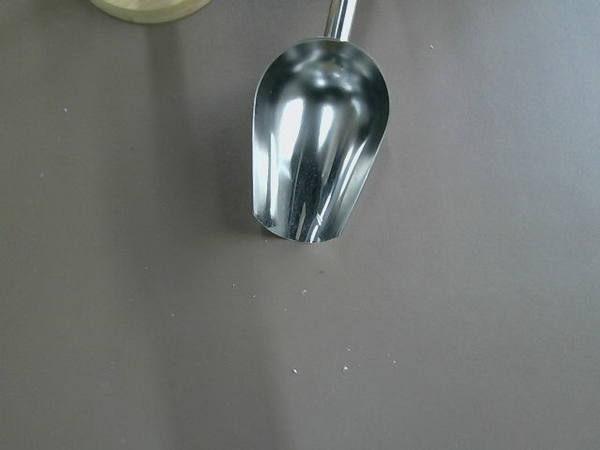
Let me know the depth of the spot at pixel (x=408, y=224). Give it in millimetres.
344 mm
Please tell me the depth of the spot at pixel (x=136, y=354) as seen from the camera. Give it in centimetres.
34.8 cm
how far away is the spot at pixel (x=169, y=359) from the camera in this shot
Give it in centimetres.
34.7 cm
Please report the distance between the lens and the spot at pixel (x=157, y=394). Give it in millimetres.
346 mm
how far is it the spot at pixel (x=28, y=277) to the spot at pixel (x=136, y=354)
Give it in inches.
4.3 in
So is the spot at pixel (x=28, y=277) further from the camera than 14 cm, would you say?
yes
